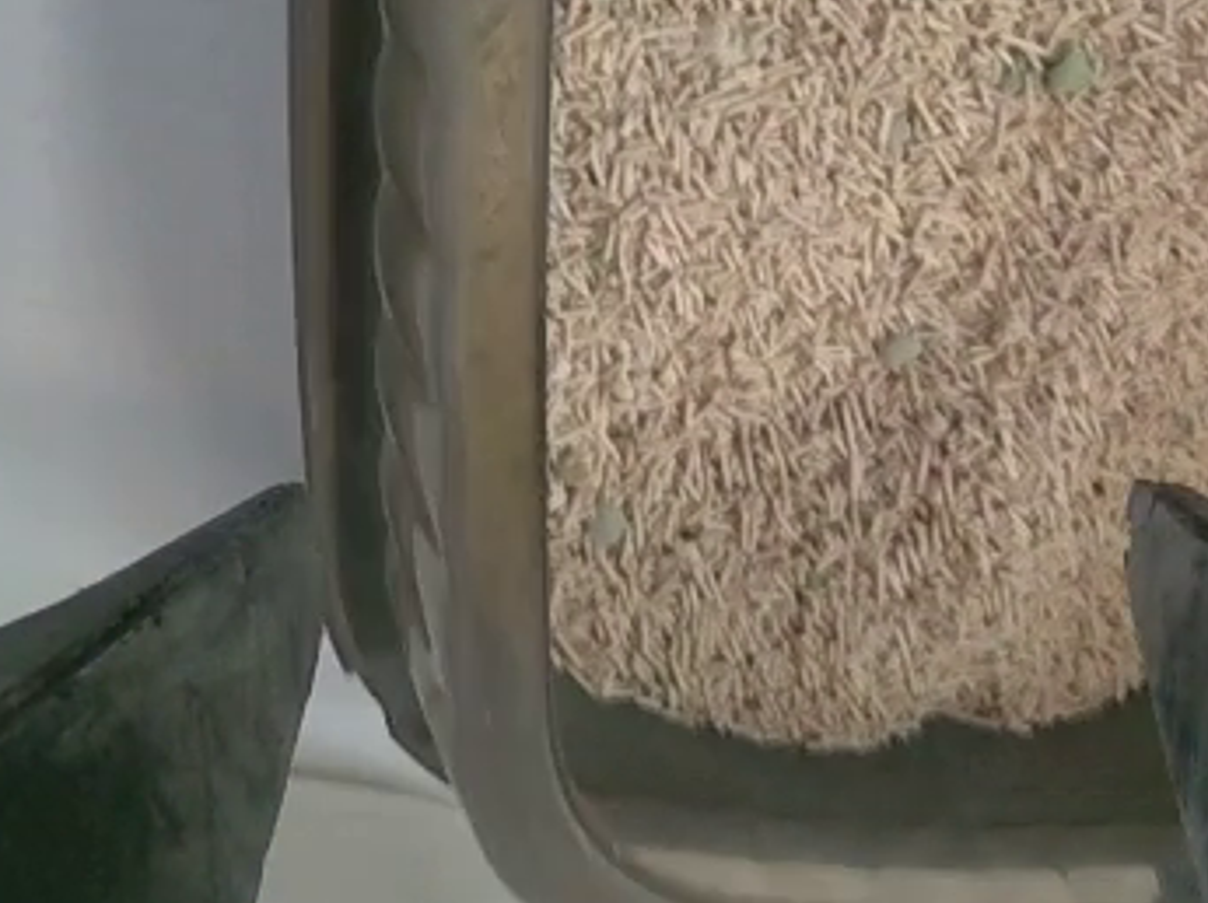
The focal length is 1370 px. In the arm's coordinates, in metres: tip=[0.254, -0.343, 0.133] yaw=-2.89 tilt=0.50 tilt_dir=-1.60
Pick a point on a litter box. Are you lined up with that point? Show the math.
Litter box: pixel (1048, 887)
Where the gripper would land: (644, 243)
Offset right in the image ≈ 0.051 m
Offset up in the image ≈ -0.079 m
Image right, in the arm's axes = (cos(yaw), sin(yaw)) = (cos(-2.89), sin(-2.89)) = (-0.969, -0.249)
Image up, in the arm's axes = (-sin(yaw), cos(yaw)) = (0.249, -0.969)
Move = offset right × image right + offset up × image up = 0.051 × (-0.969, -0.249) + (-0.079) × (0.249, -0.969) = (-0.069, 0.064) m
New position = tip + move = (0.254, -0.343) + (-0.069, 0.064) = (0.185, -0.279) m
Distance to move = √((-0.069)² + 0.064²) = 0.094 m
Lined up (within 0.02 m)? 0.094 ≥ 0.02, so no
